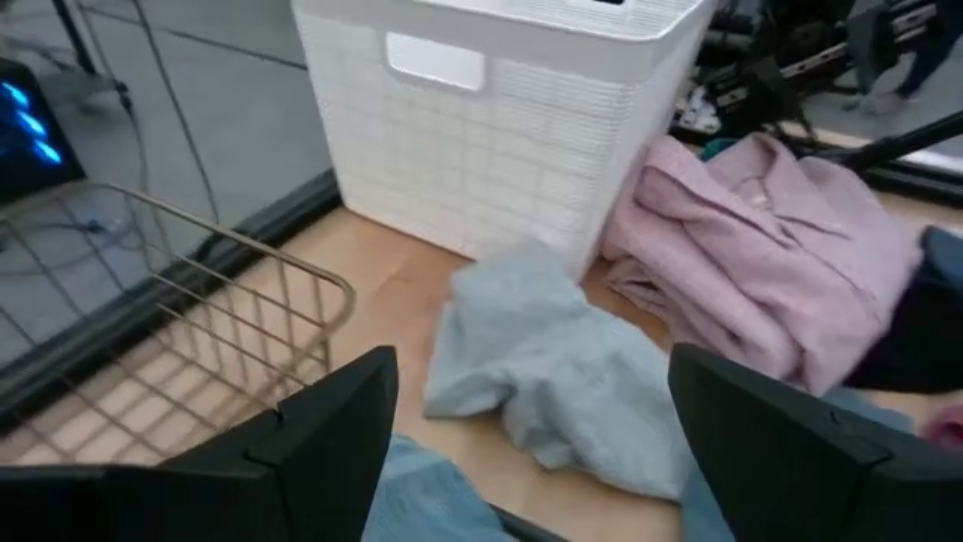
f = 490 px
After the wrist spins the camera 180 degrees about its viewing axis, where does the black cloth at column 911, row 363 appear, right or left?
Left.
If the black cloth at column 911, row 363 were slid straight up to the top edge of the photo, would it still be in the left half?
No.
